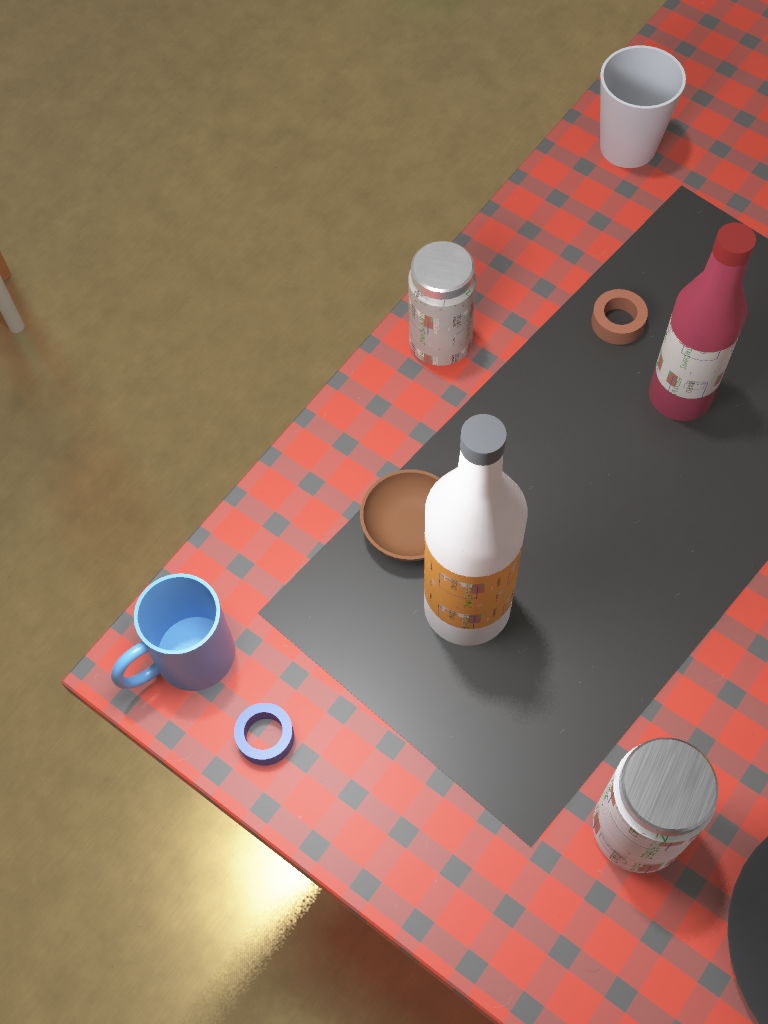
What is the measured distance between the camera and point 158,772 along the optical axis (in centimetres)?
195.5

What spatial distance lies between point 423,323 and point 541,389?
134 millimetres

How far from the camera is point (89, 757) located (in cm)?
196.8

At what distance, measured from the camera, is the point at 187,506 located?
85.02 inches

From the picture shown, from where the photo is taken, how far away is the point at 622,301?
121.7cm

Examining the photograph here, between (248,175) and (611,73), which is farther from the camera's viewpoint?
(248,175)

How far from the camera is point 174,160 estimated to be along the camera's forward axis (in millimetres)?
2503

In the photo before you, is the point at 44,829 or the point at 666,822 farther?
the point at 44,829

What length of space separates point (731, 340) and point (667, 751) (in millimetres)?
371

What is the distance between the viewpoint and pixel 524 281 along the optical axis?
4.093ft

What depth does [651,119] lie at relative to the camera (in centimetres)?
123.2

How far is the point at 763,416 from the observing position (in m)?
1.172

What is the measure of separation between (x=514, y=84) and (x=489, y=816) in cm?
192.8

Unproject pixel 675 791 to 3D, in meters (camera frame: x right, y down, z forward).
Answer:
(0.204, 0.196, 0.876)

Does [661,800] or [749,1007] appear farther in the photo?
[749,1007]

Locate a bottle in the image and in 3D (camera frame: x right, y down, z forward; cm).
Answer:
(473,539), at (6.4, 2.0, 90.1)

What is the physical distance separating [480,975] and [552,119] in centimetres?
195.9

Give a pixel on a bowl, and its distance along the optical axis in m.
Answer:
[397, 513], 1.132 m

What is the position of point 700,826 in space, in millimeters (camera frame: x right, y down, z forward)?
(223, 222, 882)
